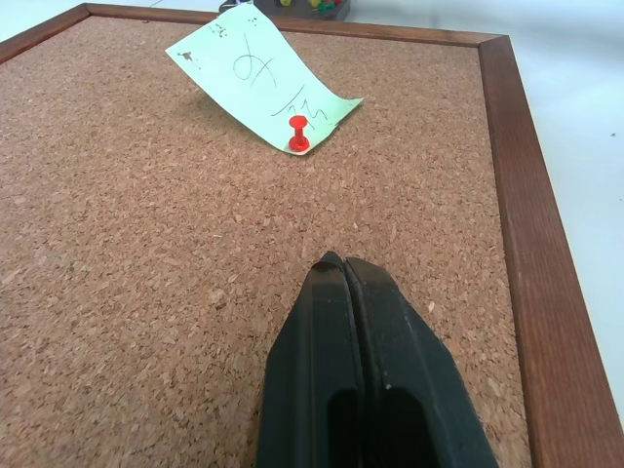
How long would the green note be if I held it up to a ruler, in centimetres? Leave out the unit. 7.2
Say the depth of the green note. Use centimetres. Leave out the unit. 16.8
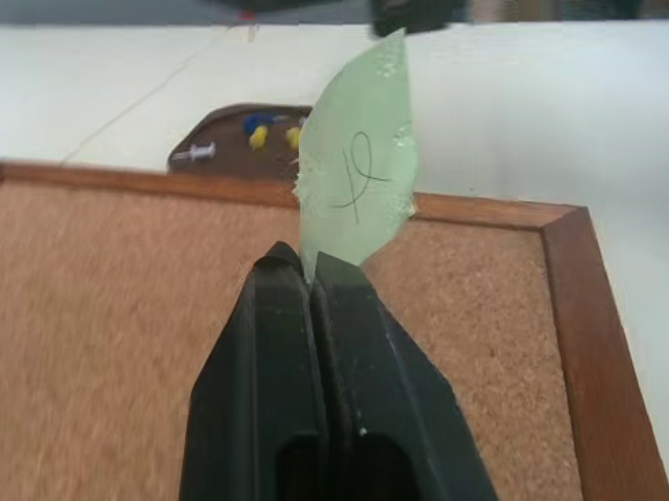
Say the depth of the green note. Use centimetres. Leave out the unit. 11.1
